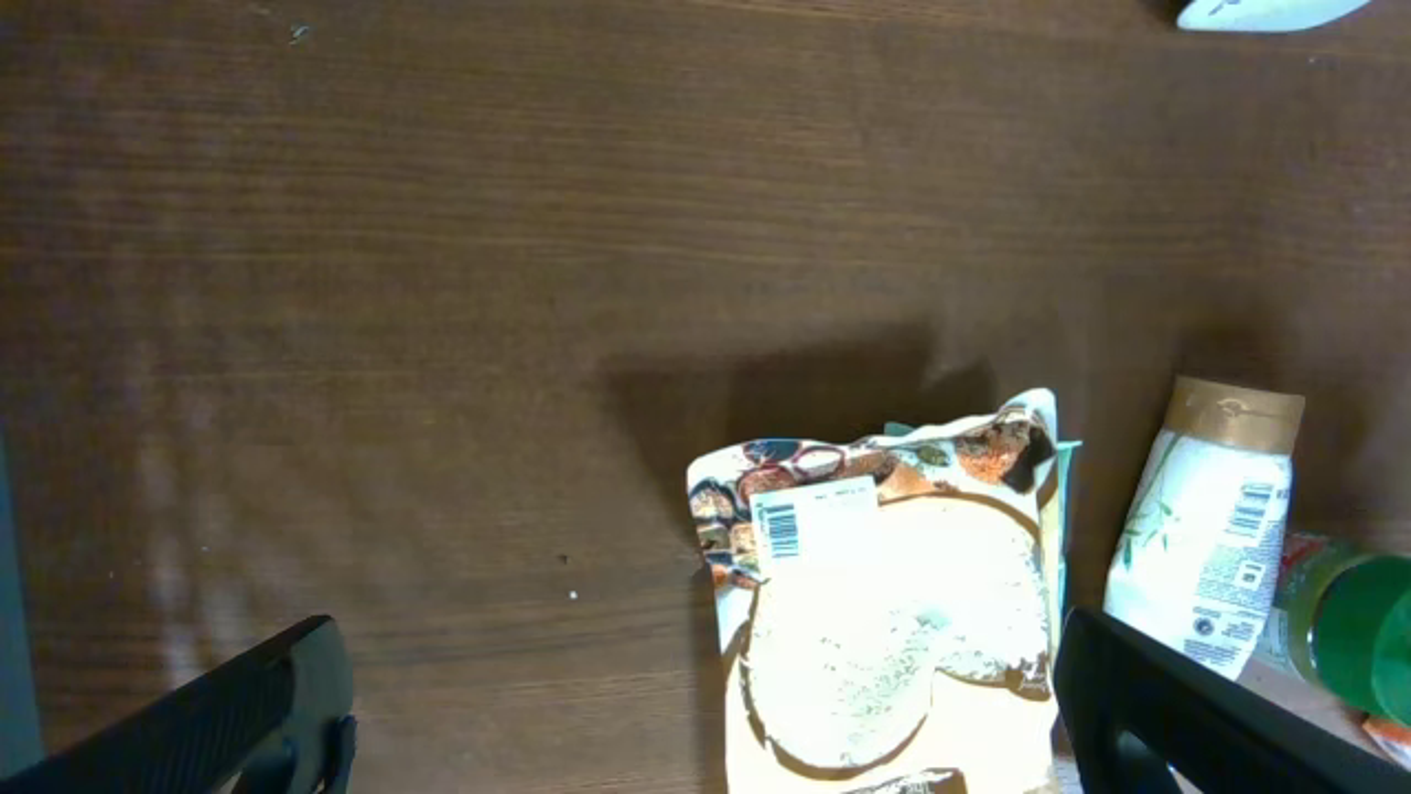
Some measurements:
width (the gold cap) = 0.026 meters
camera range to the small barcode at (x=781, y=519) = 0.279 meters
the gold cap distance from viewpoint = 0.306 meters
